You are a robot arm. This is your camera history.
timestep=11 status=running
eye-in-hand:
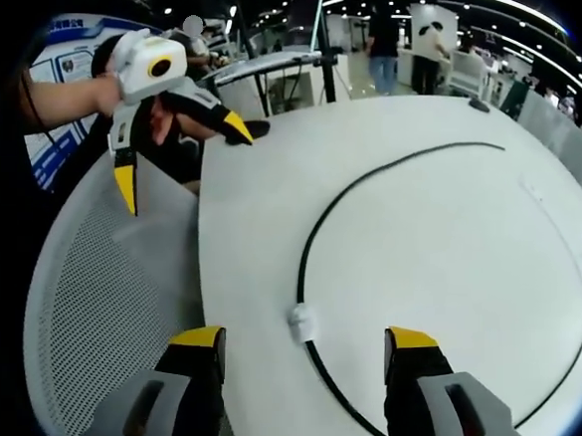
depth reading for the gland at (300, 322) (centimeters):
15.6
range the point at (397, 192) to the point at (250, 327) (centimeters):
24.0
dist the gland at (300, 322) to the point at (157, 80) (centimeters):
27.5
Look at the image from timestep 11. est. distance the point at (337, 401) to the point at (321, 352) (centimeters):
4.8
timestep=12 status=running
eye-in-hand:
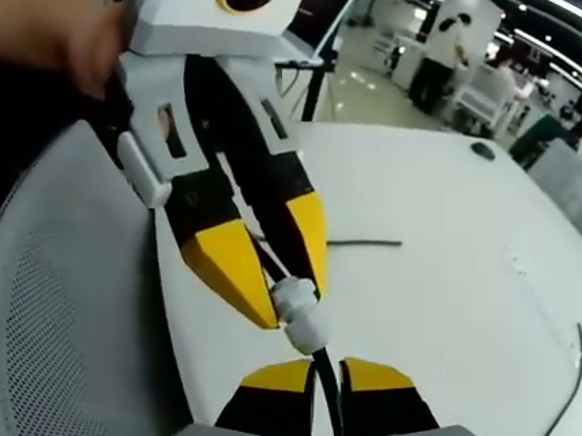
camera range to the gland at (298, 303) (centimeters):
11.4
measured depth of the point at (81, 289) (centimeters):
21.0
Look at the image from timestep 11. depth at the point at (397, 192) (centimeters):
25.6
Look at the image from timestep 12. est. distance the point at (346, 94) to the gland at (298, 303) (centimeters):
328.4
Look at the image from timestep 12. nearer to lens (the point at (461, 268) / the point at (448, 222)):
point at (461, 268)
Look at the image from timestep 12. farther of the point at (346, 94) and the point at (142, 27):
point at (346, 94)
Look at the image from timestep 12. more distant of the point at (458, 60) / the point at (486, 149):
point at (458, 60)
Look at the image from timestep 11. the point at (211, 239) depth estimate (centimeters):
25.5
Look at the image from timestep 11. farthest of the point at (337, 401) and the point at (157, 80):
point at (157, 80)
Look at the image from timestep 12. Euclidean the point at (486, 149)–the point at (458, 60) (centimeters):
279.1
